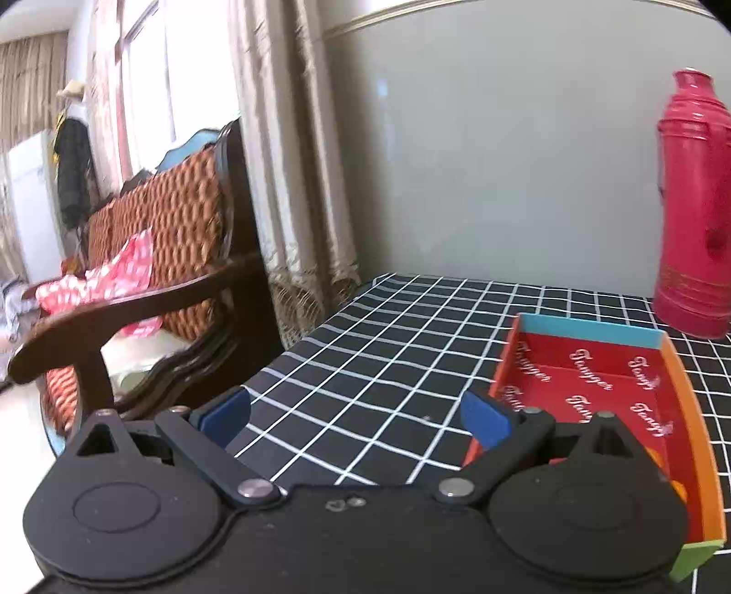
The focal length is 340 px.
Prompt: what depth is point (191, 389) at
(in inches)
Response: About 24.1 inches.

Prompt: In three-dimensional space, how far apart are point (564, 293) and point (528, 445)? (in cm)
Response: About 48.5 centimetres.

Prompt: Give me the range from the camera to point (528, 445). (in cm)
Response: About 7.3 centimetres.

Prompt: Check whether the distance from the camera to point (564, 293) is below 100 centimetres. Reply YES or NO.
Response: YES.

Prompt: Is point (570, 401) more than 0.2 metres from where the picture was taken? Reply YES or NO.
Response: YES.

